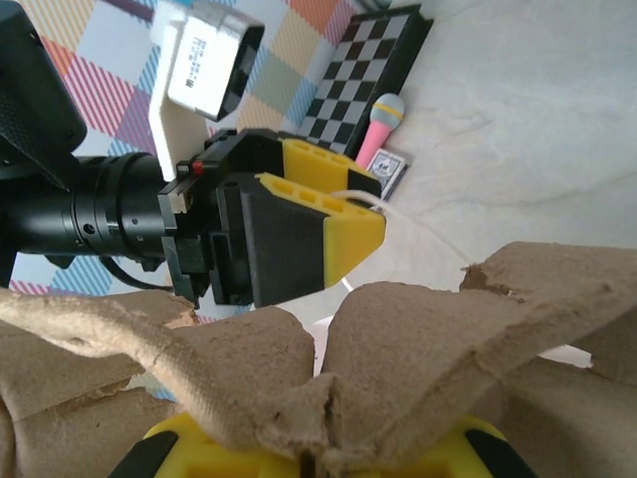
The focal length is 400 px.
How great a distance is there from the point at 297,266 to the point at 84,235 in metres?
0.110

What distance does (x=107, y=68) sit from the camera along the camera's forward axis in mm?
578

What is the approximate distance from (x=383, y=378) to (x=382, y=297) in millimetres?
22

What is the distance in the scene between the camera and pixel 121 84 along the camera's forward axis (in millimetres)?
595

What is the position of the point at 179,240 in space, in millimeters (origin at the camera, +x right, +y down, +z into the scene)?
(-61, 1, 171)

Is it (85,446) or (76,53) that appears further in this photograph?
(76,53)

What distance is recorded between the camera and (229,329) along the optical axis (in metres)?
0.075

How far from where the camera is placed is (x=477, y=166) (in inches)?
20.82

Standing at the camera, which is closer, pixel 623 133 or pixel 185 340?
pixel 185 340

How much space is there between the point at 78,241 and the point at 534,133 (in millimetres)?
503

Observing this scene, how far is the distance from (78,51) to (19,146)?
494 mm

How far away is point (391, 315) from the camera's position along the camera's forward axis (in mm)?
76

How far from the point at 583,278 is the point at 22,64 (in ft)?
0.674

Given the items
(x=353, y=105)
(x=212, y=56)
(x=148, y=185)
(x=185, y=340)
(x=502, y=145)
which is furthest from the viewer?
(x=353, y=105)

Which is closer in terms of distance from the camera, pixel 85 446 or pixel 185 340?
pixel 185 340

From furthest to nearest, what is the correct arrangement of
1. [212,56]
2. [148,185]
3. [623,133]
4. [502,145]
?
[502,145]
[623,133]
[148,185]
[212,56]

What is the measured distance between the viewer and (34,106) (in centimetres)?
16.6

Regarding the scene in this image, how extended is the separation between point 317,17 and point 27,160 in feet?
2.344

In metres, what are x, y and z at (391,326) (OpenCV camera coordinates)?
(0.013, 0.016, 0.073)

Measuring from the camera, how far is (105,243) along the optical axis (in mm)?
197

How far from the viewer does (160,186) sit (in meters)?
0.189

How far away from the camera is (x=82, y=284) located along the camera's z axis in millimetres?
638

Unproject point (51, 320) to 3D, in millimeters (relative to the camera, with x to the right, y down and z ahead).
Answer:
(-52, 16, 75)
